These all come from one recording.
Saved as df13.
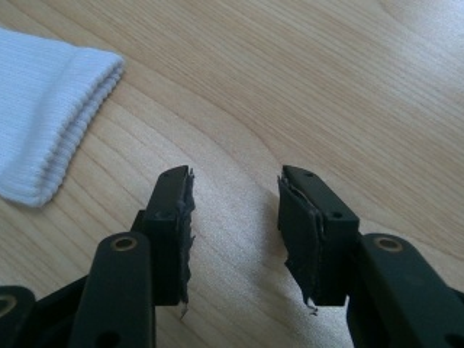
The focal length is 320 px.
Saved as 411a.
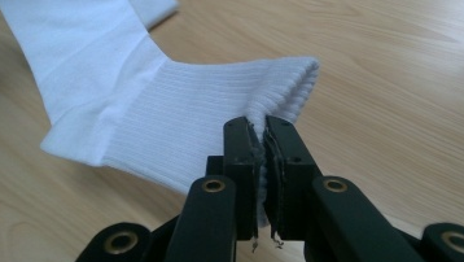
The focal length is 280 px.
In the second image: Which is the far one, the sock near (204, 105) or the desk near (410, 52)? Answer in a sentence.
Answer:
That would be the desk.
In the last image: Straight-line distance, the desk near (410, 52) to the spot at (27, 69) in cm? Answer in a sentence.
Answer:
It's about 33.4 centimetres.
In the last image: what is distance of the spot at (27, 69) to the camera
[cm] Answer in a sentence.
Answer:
I'd say 26.5 centimetres.
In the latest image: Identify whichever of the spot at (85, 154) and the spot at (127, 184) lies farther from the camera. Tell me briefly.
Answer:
The spot at (127, 184).
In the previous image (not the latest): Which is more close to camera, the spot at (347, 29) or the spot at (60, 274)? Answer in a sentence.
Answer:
The nearer one is the spot at (60, 274).
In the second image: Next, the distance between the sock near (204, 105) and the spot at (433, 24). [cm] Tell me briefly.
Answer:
Roughly 20.4 centimetres.
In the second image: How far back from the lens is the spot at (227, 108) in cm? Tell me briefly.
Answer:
Approximately 13.3 centimetres.
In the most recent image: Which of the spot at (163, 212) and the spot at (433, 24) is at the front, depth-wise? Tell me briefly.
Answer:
Should be the spot at (163, 212).
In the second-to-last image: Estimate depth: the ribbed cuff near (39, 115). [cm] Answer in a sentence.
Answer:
Its depth is about 12.2 centimetres.
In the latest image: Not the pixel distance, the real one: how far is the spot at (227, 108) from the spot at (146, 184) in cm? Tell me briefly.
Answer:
Best guess: 8.9 centimetres.
